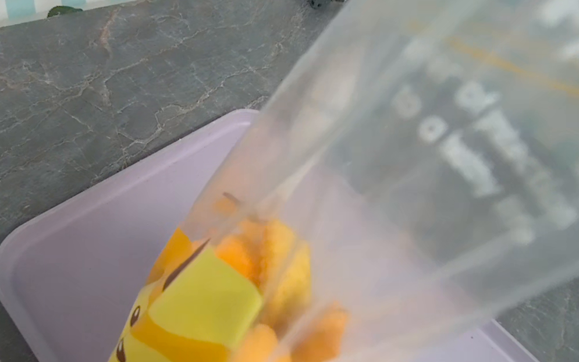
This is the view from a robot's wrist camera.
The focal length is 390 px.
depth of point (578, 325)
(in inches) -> around 15.5 in
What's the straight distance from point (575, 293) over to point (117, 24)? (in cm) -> around 50.3 cm
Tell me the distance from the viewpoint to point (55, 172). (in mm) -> around 266 mm
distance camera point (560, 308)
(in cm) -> around 39.9 cm
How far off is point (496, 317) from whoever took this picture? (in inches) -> around 13.9 in
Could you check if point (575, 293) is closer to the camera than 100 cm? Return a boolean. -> true
